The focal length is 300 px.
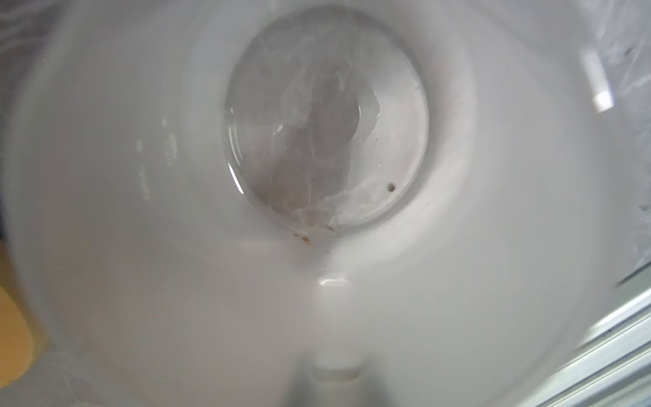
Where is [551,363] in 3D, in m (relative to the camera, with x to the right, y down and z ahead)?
(0.141, 0.093, 0.177)

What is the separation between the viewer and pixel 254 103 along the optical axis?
0.397 ft

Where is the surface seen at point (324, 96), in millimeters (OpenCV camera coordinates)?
(0, -39, 119)

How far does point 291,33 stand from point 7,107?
10.5cm

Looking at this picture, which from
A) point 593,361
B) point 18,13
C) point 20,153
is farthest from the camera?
point 593,361

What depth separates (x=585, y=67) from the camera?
0.109 meters

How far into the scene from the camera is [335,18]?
108 mm

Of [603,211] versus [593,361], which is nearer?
[603,211]

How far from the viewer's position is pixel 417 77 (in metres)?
0.116

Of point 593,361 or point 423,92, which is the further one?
point 593,361

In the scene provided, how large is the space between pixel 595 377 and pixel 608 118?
0.538 feet

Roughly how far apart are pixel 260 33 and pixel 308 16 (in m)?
0.018

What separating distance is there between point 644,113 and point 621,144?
12mm

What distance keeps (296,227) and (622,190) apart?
0.148m

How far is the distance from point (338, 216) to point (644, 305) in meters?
0.178

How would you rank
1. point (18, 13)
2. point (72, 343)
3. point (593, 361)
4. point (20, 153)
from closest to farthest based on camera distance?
point (18, 13) < point (20, 153) < point (72, 343) < point (593, 361)

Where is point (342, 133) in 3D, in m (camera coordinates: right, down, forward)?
(0.007, -0.027, 0.125)

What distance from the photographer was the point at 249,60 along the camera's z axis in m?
0.115

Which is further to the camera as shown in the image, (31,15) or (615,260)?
(615,260)

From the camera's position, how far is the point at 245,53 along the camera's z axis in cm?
11.4

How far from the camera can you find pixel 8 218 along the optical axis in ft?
0.439

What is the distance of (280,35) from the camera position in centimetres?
11.1

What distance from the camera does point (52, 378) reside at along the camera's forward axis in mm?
180
